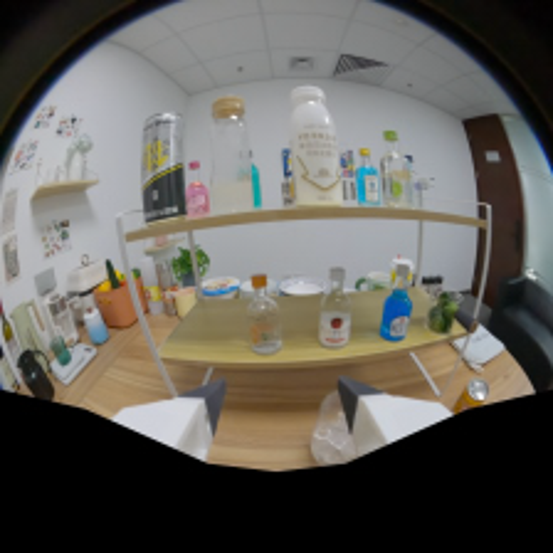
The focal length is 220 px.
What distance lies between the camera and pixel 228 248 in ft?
6.74

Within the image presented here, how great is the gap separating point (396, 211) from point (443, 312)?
0.549 feet

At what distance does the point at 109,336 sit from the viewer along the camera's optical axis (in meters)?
0.56

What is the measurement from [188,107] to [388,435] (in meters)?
2.62

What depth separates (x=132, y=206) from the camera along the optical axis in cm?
109.8

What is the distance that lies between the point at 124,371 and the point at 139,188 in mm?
1250

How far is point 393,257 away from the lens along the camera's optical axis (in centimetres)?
201.4

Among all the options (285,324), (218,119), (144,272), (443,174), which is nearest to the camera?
(218,119)

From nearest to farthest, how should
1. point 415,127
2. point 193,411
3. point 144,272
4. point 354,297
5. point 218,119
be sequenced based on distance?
point 193,411 → point 218,119 → point 354,297 → point 144,272 → point 415,127

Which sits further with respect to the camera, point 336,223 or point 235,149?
point 336,223

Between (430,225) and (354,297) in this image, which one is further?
(430,225)

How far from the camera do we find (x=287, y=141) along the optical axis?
172.3 cm

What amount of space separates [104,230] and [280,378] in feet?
3.75

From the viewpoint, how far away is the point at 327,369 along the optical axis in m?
0.43

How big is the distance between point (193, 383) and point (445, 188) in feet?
9.18

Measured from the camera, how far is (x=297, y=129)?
7.10 inches

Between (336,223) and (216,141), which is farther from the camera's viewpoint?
(336,223)

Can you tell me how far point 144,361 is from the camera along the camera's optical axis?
0.46 meters

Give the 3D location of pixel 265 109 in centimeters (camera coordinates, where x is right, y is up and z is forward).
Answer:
(-10.9, 163.7, 161.5)

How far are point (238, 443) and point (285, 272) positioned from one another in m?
1.88

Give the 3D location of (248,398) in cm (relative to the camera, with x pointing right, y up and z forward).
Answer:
(-5.4, -23.1, 36.4)

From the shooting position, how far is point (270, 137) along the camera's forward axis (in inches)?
67.48

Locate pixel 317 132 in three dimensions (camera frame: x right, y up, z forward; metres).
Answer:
(0.040, 0.144, 0.174)
